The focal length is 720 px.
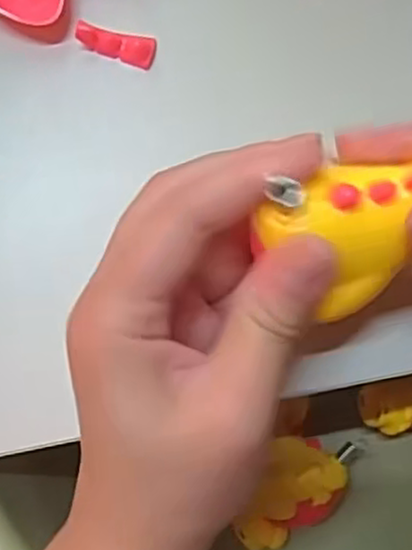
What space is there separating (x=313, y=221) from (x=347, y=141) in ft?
0.111

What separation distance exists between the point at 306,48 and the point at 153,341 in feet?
0.470

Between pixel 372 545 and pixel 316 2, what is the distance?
288mm

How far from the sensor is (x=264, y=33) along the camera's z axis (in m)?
0.286

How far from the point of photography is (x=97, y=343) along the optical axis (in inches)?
8.14

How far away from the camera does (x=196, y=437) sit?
0.659 ft

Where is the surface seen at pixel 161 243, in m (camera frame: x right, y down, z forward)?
(-0.013, -0.009, 0.204)

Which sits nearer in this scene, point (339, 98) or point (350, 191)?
point (350, 191)

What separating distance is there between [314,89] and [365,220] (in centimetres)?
9.4

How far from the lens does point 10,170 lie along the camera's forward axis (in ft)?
0.911

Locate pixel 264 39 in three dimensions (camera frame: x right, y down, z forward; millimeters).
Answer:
(22, -90, 286)

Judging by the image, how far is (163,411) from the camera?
202 millimetres

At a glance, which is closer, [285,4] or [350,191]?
[350,191]

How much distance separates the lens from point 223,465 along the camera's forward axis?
0.665ft

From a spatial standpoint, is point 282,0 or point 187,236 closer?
point 187,236

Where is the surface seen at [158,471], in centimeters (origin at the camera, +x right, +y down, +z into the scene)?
(-1.4, 5.6, 20.3)

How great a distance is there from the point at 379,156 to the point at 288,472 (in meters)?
0.209

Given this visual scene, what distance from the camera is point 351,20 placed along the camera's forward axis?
287 millimetres

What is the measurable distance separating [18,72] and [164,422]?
154 mm

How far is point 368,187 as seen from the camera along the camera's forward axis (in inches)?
8.41

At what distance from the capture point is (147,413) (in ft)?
0.664
